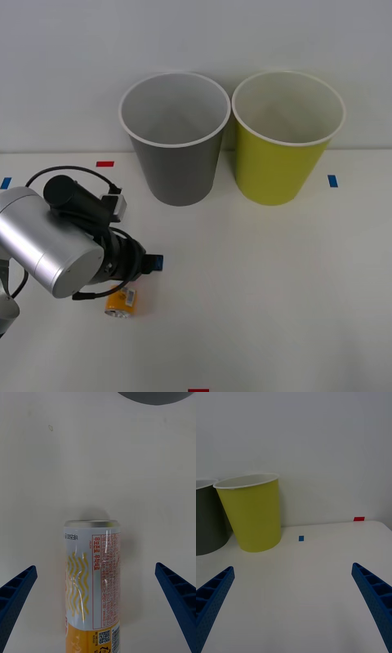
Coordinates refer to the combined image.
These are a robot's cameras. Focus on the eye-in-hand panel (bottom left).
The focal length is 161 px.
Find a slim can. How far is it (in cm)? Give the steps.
Position in the image: (92, 577)
Endpoints: (65, 586), (119, 586)
Size in the image = 119 - 65 = 54 px
Real size: about 4.6 cm
Distance from the camera = focal length * real size / size in the image = 161 * 4.6 / 54 = 13.7 cm
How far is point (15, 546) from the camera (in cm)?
16.8
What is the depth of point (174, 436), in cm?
18.1
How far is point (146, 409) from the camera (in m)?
0.177
